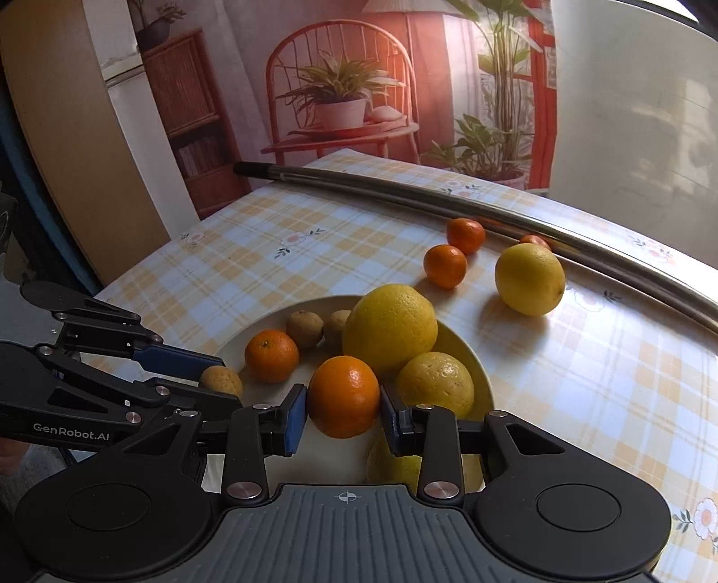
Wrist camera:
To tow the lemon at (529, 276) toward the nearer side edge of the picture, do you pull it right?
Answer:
yes
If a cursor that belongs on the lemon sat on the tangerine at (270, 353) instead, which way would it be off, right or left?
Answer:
left
